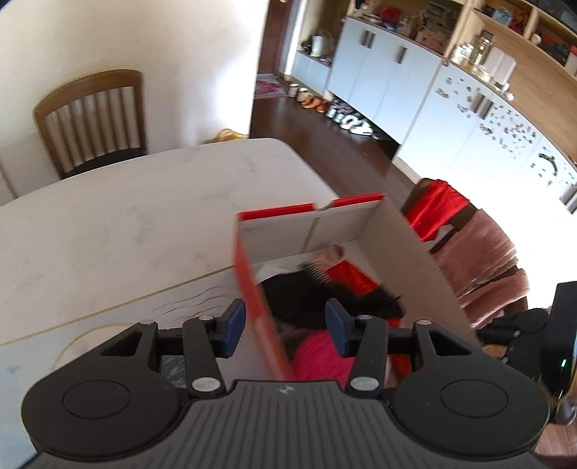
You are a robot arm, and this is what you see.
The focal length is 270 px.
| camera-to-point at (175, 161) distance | 46.2 cm. |
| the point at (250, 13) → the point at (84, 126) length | 81.0 cm. |
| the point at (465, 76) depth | 119.1 cm. |
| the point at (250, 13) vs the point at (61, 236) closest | The point at (61, 236). |
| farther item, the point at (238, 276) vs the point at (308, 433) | The point at (238, 276). |
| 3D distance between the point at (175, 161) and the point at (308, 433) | 50.4 cm. |
